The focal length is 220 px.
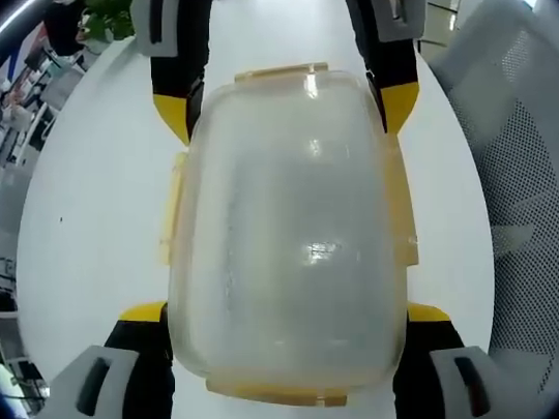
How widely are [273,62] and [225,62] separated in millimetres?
80

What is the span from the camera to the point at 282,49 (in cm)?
24.4

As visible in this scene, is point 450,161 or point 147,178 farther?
point 147,178

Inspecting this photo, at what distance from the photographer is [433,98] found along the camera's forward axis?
175 millimetres

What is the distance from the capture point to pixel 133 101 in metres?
0.296

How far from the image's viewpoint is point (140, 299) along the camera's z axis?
0.585ft

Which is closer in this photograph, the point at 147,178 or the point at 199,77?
the point at 199,77

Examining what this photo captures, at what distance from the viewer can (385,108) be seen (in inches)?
3.61

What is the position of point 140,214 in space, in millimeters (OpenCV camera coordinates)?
(-154, 7, 207)

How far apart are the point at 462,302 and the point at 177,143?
32.1 cm

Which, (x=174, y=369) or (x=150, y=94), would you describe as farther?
(x=150, y=94)

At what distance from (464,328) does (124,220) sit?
35.6cm

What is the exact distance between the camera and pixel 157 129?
0.244 m

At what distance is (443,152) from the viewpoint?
15.6 cm

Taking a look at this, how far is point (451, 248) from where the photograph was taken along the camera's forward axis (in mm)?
133

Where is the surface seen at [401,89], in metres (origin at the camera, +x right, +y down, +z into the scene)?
(0.057, -0.057, 0.080)

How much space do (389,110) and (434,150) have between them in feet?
0.358

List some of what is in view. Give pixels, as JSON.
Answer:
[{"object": "clear container", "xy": [290, 253]}, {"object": "mesh chair", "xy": [533, 181]}, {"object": "white bench", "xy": [93, 212]}]
